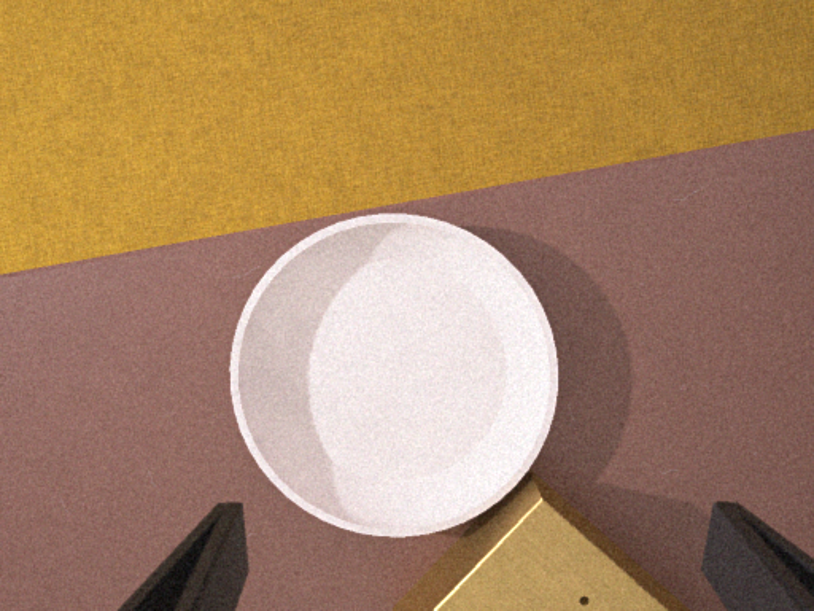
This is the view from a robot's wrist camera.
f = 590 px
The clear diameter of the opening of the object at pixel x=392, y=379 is 132 millimeters.
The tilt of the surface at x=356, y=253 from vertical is 63°.
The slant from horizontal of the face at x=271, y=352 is 28°.
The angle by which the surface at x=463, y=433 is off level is 0°.
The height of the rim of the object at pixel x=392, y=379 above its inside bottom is 14 millimeters.
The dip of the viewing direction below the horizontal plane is 84°.
